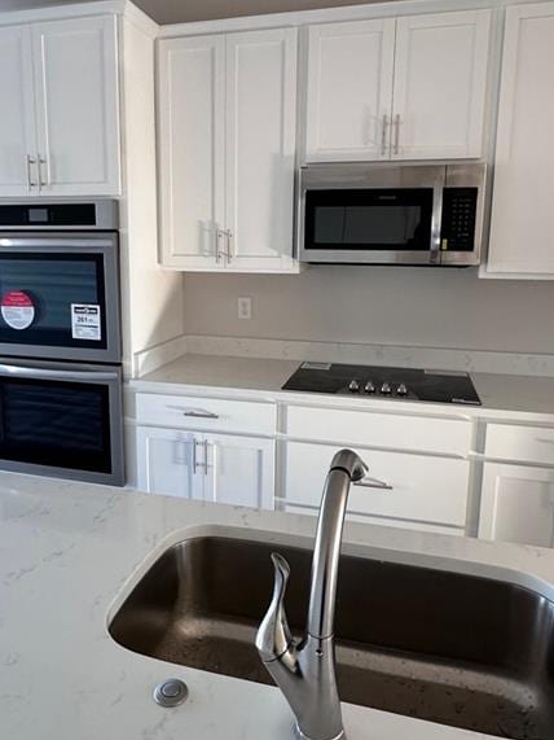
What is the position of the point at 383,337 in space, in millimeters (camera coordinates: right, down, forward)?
(504, -159, 2654)

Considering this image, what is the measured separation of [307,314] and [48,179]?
4.34ft

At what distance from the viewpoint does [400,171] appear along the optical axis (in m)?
2.12

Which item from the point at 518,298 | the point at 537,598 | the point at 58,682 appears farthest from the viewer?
the point at 518,298

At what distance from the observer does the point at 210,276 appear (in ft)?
9.23

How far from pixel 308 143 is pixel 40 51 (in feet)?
3.82

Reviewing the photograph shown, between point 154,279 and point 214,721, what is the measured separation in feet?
6.71

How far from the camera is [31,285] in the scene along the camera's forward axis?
235 cm

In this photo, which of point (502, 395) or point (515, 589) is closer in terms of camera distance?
point (515, 589)

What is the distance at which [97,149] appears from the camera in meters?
2.18

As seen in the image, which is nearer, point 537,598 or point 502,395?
point 537,598

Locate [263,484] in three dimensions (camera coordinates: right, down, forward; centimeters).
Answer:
(-6, 46, 229)

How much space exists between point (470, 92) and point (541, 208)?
0.51 meters

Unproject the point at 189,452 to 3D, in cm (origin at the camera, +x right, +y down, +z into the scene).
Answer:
(-37, 35, 235)

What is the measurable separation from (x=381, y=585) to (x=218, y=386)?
1.31 meters

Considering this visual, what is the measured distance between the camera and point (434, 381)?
2.38 metres

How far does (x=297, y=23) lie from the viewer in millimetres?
2149

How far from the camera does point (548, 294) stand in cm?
245

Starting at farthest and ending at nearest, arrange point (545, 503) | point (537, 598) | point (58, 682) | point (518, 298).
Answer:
point (518, 298), point (545, 503), point (537, 598), point (58, 682)

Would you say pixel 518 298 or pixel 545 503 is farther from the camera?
pixel 518 298

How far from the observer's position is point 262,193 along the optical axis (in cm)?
233

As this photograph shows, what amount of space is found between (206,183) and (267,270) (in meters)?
0.47

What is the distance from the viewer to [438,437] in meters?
2.09
